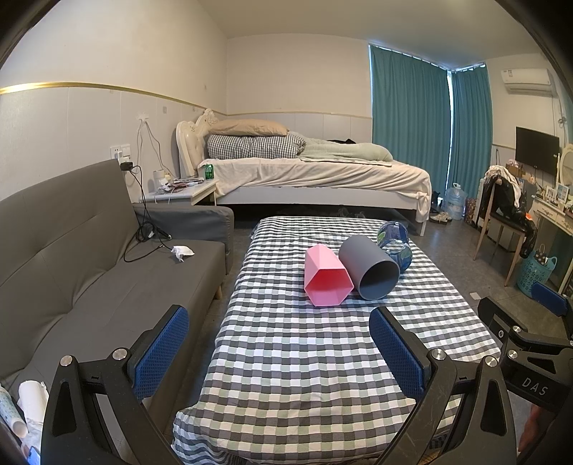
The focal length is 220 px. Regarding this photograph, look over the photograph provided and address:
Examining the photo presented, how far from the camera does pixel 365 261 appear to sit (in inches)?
11.89

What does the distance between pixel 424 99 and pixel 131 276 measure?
4.106 m

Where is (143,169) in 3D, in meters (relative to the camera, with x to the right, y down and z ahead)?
(-0.856, -0.483, 1.151)

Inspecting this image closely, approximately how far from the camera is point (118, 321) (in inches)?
19.41

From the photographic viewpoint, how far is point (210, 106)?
2088 millimetres

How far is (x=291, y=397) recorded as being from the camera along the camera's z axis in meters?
0.177

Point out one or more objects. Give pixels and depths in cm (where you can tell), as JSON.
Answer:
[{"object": "bed", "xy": [304, 171], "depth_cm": 159.4}, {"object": "grey round cup", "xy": [369, 266], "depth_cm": 28.8}, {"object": "grey sofa", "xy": [90, 268], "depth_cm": 62.7}, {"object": "pink hexagonal cup", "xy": [327, 277], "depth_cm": 28.4}, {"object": "blue-labelled water bottle", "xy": [394, 243]}, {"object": "checkered table", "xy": [304, 357], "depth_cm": 22.1}]

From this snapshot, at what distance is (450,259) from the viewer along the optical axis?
134.4 cm

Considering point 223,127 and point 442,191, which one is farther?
point 442,191

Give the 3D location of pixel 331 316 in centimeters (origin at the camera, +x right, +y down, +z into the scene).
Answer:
(7.2, 9.6, 28.0)

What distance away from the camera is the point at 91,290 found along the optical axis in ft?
1.948

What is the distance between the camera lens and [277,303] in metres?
0.307

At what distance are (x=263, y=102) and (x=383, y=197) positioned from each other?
86.93 inches

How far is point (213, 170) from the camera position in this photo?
1.489 meters

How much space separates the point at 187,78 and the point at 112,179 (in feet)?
4.720

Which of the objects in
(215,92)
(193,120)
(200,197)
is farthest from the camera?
(215,92)

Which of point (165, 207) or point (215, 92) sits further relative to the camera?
point (215, 92)

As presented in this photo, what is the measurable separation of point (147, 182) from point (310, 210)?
133.8 centimetres
